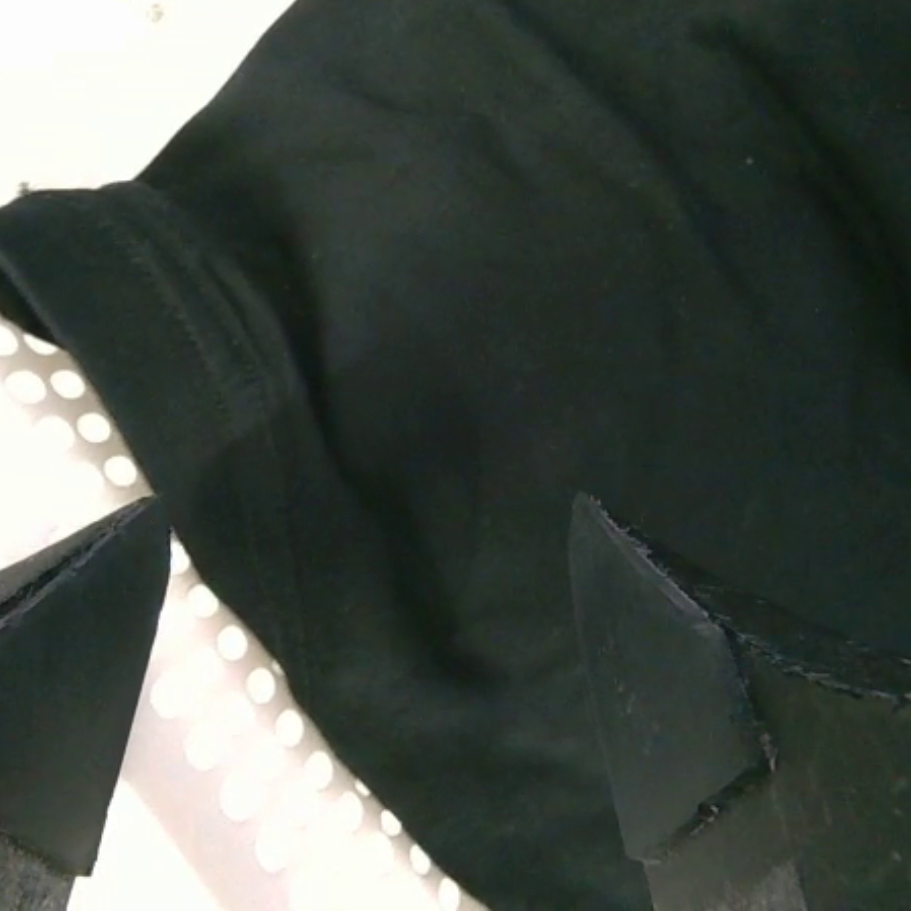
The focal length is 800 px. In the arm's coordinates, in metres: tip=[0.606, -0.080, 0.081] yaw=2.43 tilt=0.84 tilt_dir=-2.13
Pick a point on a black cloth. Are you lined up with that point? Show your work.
Black cloth: at (510, 120)
Where the gripper would land, going straight down: (392, 496)
Offset right in the image ≈ 0.025 m
Offset up in the image ≈ 0.080 m
Image right, in the arm's axes = (cos(yaw), sin(yaw)) = (cos(2.43), sin(2.43)) = (-0.757, 0.653)
Image up, in the arm's axes = (-sin(yaw), cos(yaw)) = (-0.653, -0.757)
Move = offset right × image right + offset up × image up = 0.025 × (-0.757, 0.653) + 0.080 × (-0.653, -0.757) = (-0.071, -0.044) m
New position = tip + move = (0.606, -0.080) + (-0.071, -0.044) = (0.535, -0.124) m
Length of the move = √((-0.071)² + (-0.044)²) = 0.084 m
Lined up (within 0.02 m)? 0.084 ≥ 0.02, so no
